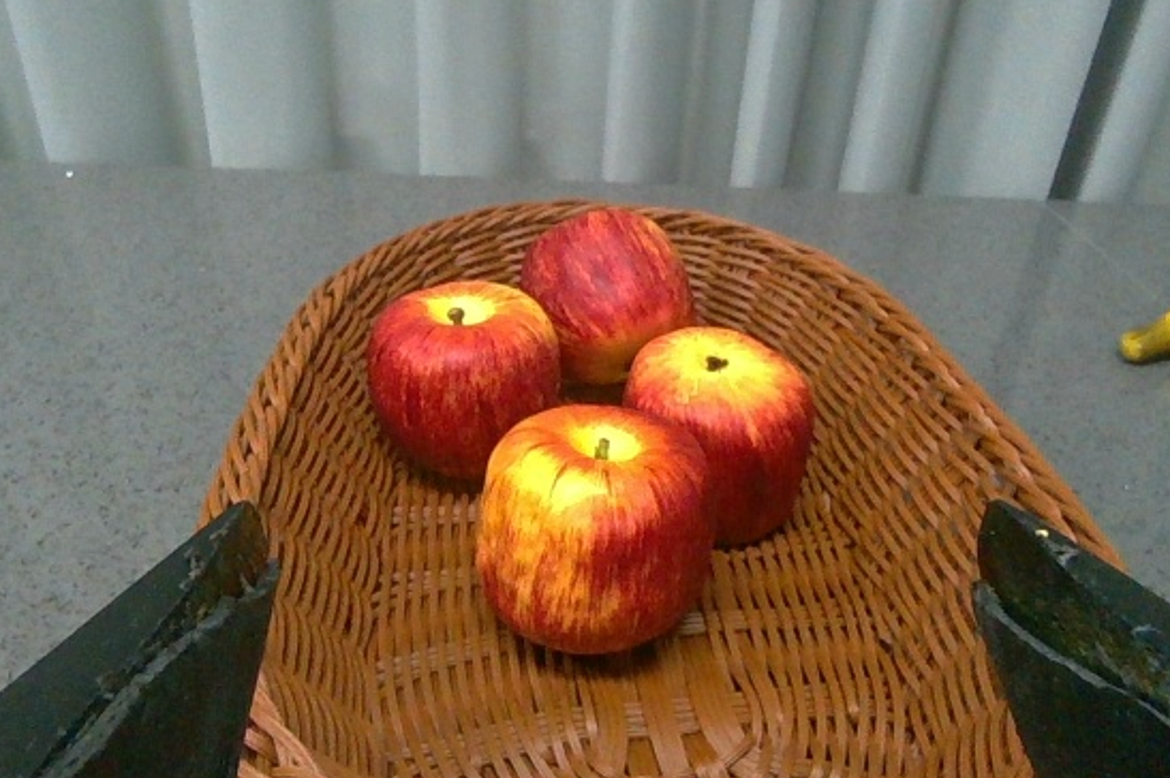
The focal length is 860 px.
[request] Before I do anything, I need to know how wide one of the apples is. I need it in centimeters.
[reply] Something like 6.7 cm.
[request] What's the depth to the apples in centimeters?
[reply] Maybe 22.6 cm.
